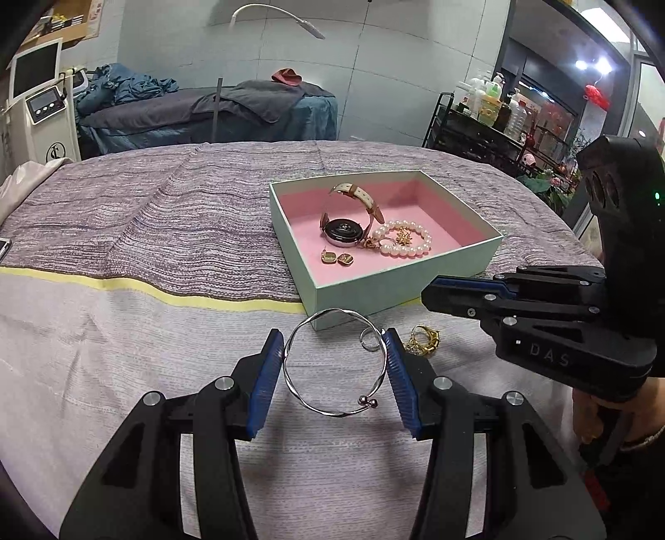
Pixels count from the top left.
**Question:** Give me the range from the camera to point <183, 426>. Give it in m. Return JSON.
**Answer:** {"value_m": 0.060}

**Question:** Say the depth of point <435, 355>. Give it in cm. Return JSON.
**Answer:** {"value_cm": 17.5}

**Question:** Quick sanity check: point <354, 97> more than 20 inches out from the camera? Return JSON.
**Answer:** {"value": true}

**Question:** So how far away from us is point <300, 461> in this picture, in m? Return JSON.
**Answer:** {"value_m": 0.112}

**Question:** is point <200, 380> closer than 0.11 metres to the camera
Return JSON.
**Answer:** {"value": false}

